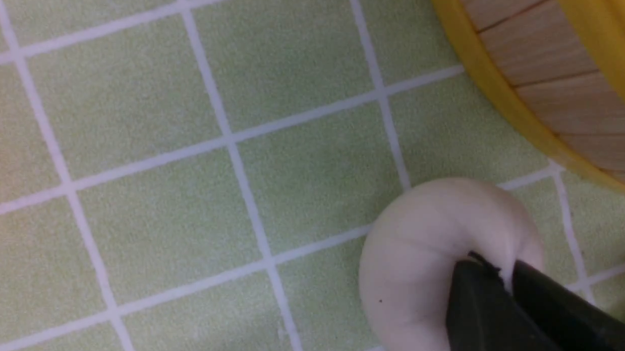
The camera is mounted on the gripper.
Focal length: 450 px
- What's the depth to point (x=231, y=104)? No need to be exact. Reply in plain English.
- Along the camera's viewing axis, point (x=231, y=104) is 13 cm out.
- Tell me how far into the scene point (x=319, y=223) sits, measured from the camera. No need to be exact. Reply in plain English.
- Seen from the camera, point (x=319, y=223) lies at a depth of 14 cm.
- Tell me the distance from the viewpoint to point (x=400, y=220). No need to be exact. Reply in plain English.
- The distance from the camera to point (x=400, y=220) is 12 cm.
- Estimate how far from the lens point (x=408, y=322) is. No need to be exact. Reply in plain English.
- The z-distance from the camera to point (x=408, y=322) is 12 cm.
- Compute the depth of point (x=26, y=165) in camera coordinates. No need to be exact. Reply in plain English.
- From the viewpoint of this photo, point (x=26, y=165) is 13 cm away.
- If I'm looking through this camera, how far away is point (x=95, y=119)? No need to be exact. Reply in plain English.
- Relative to the camera, point (x=95, y=119) sits at a depth of 13 cm.
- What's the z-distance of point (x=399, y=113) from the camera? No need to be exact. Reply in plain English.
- The range from the camera to point (x=399, y=113) is 14 cm.
